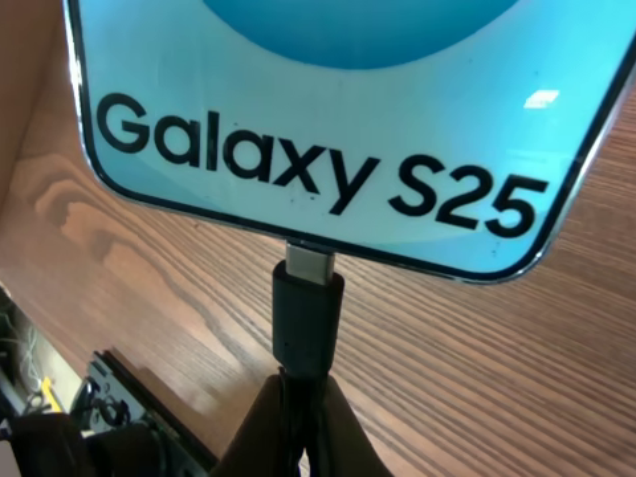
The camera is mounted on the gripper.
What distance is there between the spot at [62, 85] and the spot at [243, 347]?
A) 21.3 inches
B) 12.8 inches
A

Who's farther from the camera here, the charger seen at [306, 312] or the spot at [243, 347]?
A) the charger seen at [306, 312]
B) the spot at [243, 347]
B

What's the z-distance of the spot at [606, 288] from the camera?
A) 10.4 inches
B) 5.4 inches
A

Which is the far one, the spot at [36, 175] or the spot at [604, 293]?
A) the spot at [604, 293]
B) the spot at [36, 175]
B

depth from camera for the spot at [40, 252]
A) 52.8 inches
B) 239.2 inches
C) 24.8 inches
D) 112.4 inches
C

